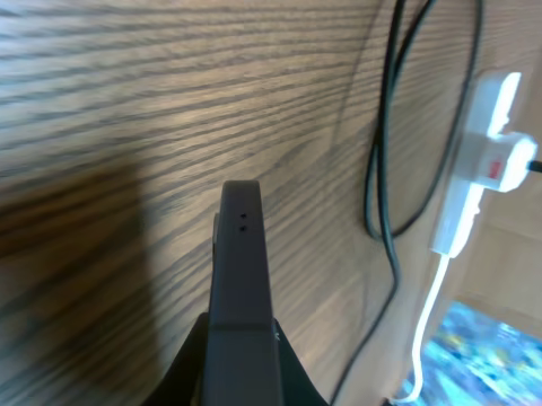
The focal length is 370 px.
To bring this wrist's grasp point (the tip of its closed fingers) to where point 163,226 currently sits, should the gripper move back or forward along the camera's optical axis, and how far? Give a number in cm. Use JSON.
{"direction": "forward", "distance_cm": 1.9}

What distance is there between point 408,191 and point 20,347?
0.28 metres

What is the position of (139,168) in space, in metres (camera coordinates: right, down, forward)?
(-0.037, -0.010, 0.101)

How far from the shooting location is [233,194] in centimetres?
9.8

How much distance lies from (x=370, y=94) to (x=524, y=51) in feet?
1.46

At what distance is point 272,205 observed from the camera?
0.16 m

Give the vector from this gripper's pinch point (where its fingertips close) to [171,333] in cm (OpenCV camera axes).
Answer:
(-2.9, 1.5, 3.9)

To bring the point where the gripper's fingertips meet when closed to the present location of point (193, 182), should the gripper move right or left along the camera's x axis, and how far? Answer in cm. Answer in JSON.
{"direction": "left", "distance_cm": 1.7}

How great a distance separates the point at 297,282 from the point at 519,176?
0.30 meters

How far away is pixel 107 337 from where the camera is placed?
0.11 m

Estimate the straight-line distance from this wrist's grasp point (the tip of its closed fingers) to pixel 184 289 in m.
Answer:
0.04

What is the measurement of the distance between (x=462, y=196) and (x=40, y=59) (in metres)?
0.42

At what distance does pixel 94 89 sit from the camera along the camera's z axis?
0.08m

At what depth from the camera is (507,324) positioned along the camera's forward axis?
2.733 feet

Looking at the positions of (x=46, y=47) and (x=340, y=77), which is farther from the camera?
(x=340, y=77)

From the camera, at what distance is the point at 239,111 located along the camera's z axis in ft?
0.41

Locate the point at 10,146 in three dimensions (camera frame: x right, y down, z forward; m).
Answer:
(-0.055, -0.012, 0.074)

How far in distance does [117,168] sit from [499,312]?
947 millimetres

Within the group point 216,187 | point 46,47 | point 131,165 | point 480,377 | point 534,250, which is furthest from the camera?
point 480,377

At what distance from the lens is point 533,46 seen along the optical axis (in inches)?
21.66

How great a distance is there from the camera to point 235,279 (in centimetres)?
7.5

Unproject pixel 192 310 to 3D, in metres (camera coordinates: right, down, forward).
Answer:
(-0.030, 0.041, 0.139)

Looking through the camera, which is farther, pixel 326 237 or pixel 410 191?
pixel 410 191

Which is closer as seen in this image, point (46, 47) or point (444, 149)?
point (46, 47)

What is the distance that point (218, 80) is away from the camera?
0.11m

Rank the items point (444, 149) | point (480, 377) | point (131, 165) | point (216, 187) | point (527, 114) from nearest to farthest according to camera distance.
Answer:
point (131, 165) → point (216, 187) → point (444, 149) → point (527, 114) → point (480, 377)

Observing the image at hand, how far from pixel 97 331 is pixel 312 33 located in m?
0.13
